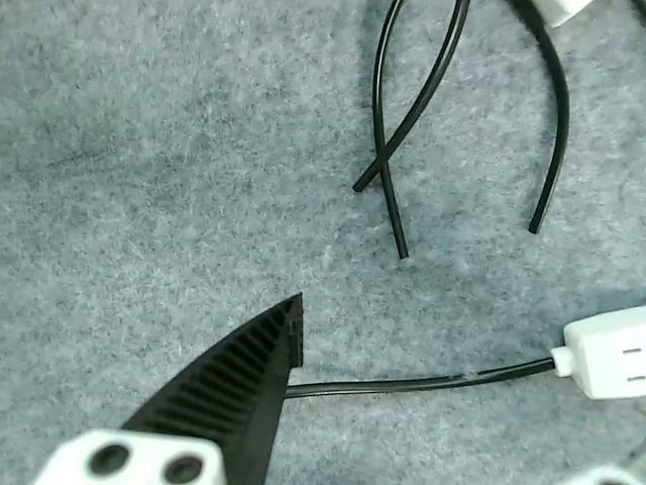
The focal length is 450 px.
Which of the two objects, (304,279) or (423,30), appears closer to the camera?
(423,30)

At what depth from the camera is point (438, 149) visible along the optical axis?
18.3 centimetres

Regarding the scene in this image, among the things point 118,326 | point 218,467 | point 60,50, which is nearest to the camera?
point 218,467

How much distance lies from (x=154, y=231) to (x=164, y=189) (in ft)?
0.07

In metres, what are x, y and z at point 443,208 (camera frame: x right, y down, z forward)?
(0.050, -0.014, 0.188)

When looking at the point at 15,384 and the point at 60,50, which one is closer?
the point at 60,50

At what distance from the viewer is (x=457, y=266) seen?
0.19 m

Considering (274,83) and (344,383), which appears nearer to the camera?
(274,83)

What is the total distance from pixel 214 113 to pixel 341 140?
5.4cm

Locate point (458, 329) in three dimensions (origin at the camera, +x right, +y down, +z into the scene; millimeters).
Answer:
(59, 37, 198)

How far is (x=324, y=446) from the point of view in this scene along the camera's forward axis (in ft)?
0.71

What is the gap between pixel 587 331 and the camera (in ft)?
0.60

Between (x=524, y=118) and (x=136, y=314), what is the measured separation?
187 mm

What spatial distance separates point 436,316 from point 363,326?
0.104ft

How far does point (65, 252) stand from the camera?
21.0 centimetres

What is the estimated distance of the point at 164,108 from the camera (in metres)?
0.19

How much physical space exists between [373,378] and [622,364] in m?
0.10

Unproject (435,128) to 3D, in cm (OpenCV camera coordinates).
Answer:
(4.5, -4.6, 18.2)

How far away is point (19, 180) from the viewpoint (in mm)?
205

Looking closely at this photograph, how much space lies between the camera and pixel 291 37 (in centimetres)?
18.1

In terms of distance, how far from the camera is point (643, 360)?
0.571ft

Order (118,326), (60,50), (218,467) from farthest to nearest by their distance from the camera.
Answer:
(118,326) > (60,50) > (218,467)

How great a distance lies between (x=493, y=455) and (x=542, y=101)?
0.505 feet
